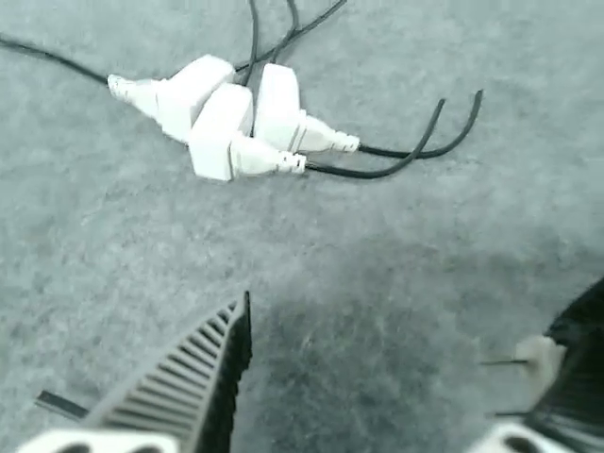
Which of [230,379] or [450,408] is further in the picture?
[450,408]

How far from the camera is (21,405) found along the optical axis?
14.6 centimetres

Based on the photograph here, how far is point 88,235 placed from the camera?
0.166 meters

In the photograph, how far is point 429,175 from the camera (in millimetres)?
190

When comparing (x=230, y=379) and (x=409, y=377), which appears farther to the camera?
(x=409, y=377)

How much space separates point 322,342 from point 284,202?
58 mm

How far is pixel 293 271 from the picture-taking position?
0.170 m

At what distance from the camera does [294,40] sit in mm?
206

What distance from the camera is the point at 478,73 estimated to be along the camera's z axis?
21.1cm

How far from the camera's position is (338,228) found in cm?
17.8

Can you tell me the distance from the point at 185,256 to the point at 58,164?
0.212 ft

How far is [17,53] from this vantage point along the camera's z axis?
0.621 feet

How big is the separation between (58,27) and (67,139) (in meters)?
0.060

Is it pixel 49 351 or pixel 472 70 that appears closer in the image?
pixel 49 351

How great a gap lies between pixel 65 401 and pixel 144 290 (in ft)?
0.146

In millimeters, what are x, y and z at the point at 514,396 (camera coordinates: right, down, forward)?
(85, 65, 165)

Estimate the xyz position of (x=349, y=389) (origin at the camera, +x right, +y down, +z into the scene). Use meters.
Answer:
(0.021, 0.060, 0.159)
